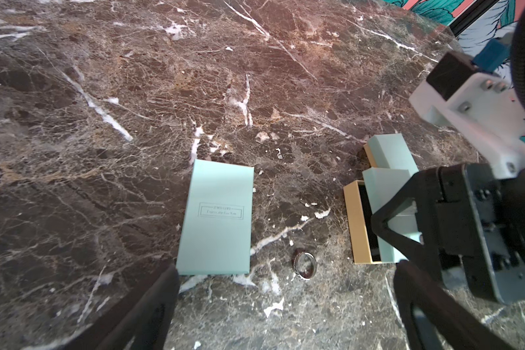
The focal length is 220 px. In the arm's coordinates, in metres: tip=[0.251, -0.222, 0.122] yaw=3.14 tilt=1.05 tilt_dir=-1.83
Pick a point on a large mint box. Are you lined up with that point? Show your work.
Large mint box: pixel (214, 251)
Where the gripper would land if it went straight down: (237, 276)
Offset right in the image ~ -0.019 m
Offset up in the image ~ 0.015 m
Image right, in the arm's axes = (cos(yaw), sin(yaw)) = (cos(3.14), sin(3.14)) = (-1.000, 0.002)
Image up, in the arm's axes = (-sin(yaw), cos(yaw)) = (-0.002, -1.000)
Move = offset right * image right + offset up * image up = -0.019 * (-1.000, 0.002) + 0.015 * (-0.002, -1.000) = (0.019, -0.015) m
Goal = tip + move = (0.251, -0.222) + (0.019, -0.015) = (0.270, -0.237) m
Length of the move = sqrt(0.019**2 + (-0.015)**2) = 0.024 m
Lined up (within 0.02 m)? 0.024 >= 0.02, so no
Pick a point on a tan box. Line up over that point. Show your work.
Tan box: pixel (361, 247)
Where the gripper would land if it went straight down: (237, 276)
Offset right in the image ~ 0.126 m
Offset up in the image ~ 0.025 m
Image right, in the arm's axes = (cos(yaw), sin(yaw)) = (cos(3.14), sin(3.14)) = (-1.000, 0.002)
Image up, in the arm's axes = (-sin(yaw), cos(yaw)) = (-0.002, -1.000)
Move = offset right * image right + offset up * image up = 0.126 * (-1.000, 0.002) + 0.025 * (-0.002, -1.000) = (-0.126, -0.025) m
Goal = tip + move = (0.251, -0.222) + (-0.126, -0.025) = (0.125, -0.247) m
Length of the move = sqrt((-0.126)**2 + (-0.025)**2) = 0.128 m
Already lined up (within 0.02 m)? 0.128 >= 0.02, so no
